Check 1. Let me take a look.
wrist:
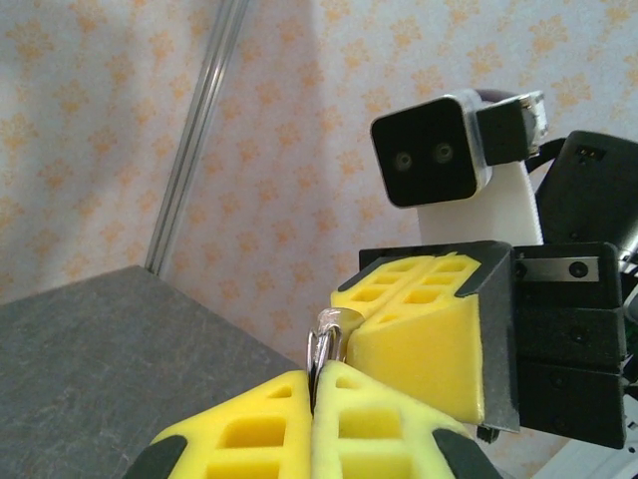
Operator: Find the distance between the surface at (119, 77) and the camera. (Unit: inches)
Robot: 25.3
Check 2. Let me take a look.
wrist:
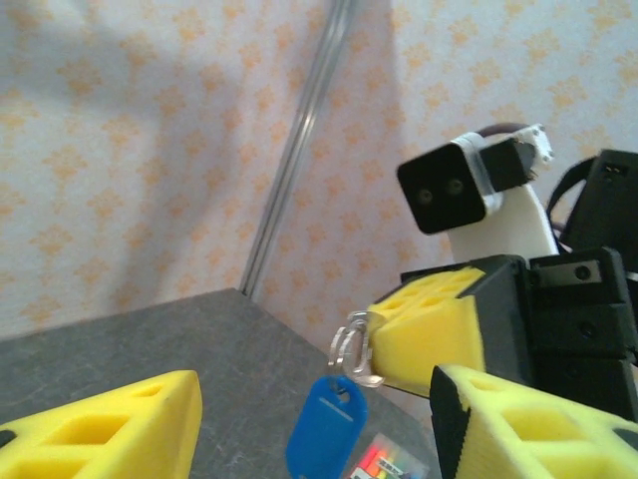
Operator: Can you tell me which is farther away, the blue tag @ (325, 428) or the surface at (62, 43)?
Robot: surface at (62, 43)
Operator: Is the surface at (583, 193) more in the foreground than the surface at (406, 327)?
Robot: no
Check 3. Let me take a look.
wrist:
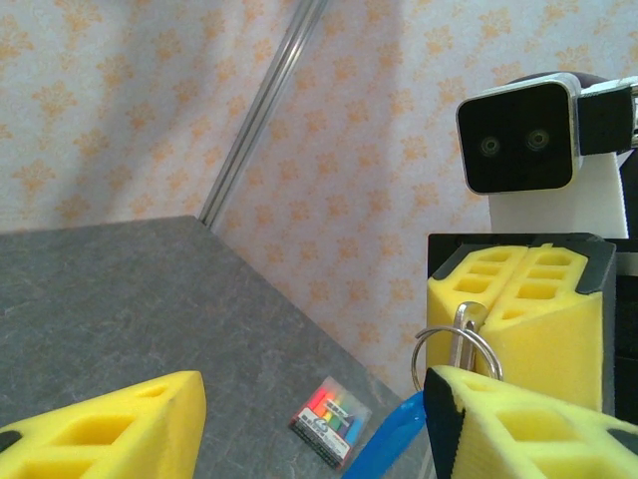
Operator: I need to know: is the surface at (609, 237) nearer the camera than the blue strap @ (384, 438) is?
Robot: no
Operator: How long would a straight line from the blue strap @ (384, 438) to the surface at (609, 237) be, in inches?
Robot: 5.3
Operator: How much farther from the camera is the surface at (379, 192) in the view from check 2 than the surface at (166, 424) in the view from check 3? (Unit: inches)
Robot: 30.9
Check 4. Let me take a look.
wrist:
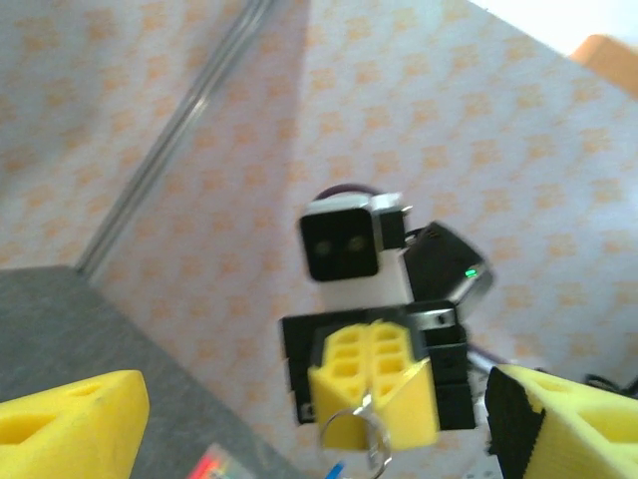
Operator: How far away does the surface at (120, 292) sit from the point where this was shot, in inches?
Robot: 35.9
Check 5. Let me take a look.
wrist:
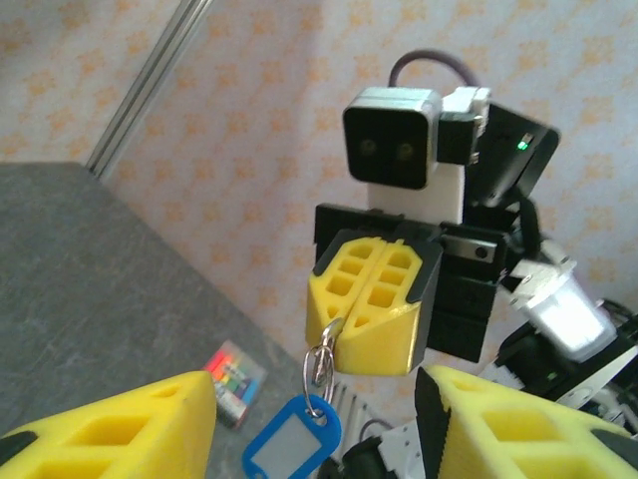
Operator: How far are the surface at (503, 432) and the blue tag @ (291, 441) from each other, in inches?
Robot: 3.1
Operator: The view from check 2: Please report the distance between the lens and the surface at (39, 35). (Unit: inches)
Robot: 18.9
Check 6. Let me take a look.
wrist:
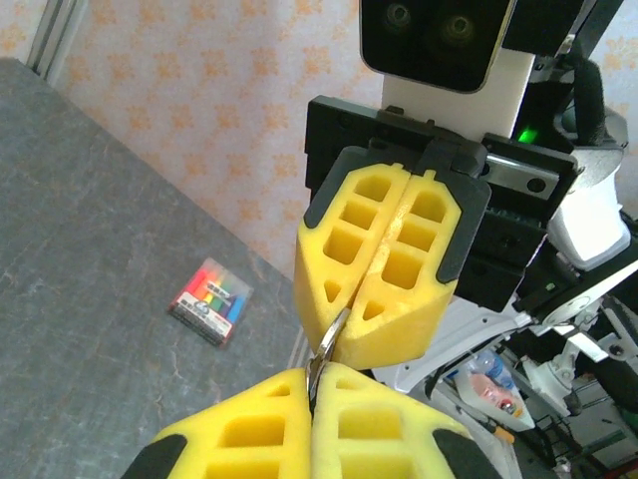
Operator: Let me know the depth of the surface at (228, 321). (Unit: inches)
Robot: 23.0
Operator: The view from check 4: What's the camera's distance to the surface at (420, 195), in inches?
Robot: 30.8
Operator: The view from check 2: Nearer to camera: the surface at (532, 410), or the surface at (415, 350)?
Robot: surface at (532, 410)
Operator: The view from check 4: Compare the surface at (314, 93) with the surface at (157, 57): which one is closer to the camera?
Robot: surface at (157, 57)
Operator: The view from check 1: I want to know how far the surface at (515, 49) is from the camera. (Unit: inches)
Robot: 24.8
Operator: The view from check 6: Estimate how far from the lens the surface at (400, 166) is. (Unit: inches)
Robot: 5.2
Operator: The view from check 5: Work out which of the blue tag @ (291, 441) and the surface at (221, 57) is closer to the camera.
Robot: blue tag @ (291, 441)
